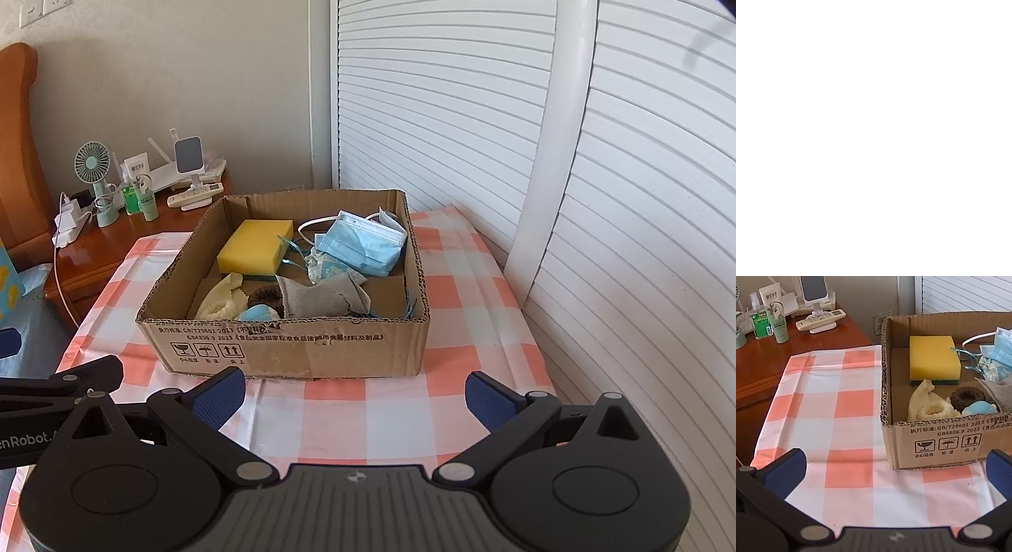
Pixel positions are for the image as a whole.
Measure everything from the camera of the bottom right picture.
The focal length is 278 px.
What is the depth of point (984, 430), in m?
0.26
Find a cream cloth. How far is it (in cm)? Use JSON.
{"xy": [929, 402], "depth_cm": 32.8}
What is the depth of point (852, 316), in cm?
102.8
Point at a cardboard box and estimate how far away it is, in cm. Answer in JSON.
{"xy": [959, 439], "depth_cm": 26.8}
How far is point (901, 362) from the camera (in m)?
0.44
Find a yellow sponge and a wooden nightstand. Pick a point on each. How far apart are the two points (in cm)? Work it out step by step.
Yellow sponge: pixel (934, 358), depth ~ 38.0 cm
Wooden nightstand: pixel (751, 367), depth ~ 58.8 cm
Difference across the image ~ 39.2 cm
Depth difference = 58.8 - 38.0 = 20.8 cm
Total distance = sqrt(difference across the image**2 + depth difference**2) = sqrt(39.2**2 + 20.8**2) = 44.4 cm
